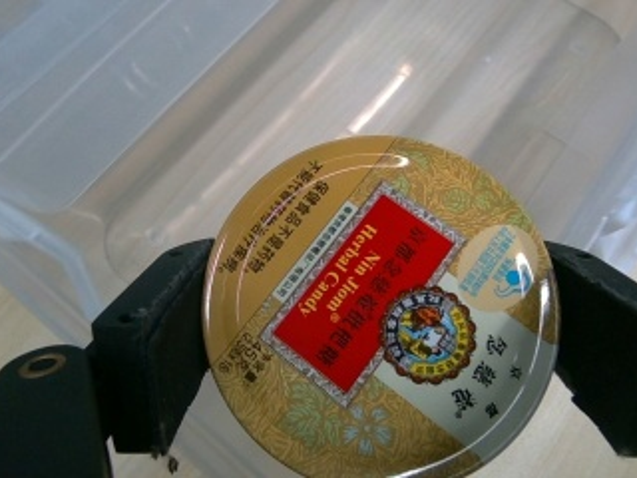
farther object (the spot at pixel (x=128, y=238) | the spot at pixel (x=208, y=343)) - The spot at pixel (x=128, y=238)
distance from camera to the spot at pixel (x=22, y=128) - 258 millimetres
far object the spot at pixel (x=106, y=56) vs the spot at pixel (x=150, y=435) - The spot at pixel (x=106, y=56)
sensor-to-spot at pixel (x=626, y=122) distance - 250 millimetres
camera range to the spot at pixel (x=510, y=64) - 262 millimetres
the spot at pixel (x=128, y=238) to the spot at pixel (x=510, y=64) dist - 247 millimetres
